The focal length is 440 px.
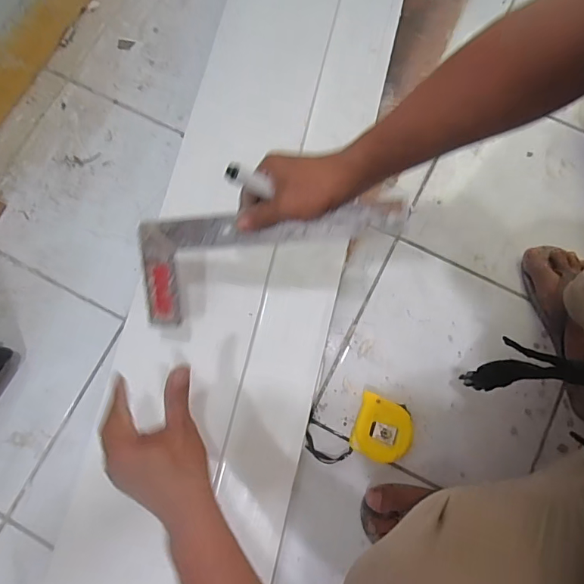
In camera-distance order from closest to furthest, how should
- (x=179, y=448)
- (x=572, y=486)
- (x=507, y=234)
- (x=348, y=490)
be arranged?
(x=572, y=486), (x=179, y=448), (x=348, y=490), (x=507, y=234)

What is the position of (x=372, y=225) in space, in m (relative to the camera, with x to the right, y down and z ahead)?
(0.080, -0.067, 0.433)

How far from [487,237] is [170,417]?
0.518 m

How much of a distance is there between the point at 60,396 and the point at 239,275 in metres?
0.302

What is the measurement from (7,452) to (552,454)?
73.4 centimetres

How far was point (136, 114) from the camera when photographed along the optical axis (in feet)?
2.277

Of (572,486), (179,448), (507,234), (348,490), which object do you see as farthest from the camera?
(507,234)

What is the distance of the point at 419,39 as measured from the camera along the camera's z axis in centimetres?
68.8

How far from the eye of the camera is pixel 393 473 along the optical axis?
583 mm

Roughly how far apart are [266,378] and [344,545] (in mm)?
236

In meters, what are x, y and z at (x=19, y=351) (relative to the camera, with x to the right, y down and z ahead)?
(-0.384, 0.084, 0.613)

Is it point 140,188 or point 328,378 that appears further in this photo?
point 140,188

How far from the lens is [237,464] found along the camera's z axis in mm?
552

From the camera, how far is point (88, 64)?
2.333ft

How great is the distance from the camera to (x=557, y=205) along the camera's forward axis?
0.667 meters

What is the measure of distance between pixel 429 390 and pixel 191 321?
1.123ft

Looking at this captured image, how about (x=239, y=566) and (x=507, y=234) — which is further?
(x=507, y=234)

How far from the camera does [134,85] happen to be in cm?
70.2

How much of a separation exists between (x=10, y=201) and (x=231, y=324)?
39.6 cm

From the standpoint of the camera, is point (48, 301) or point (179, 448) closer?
point (179, 448)

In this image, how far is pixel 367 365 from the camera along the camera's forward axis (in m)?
0.613

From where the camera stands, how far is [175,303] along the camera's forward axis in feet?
1.653

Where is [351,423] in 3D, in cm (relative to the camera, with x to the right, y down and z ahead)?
(8.1, 18.0, 59.7)
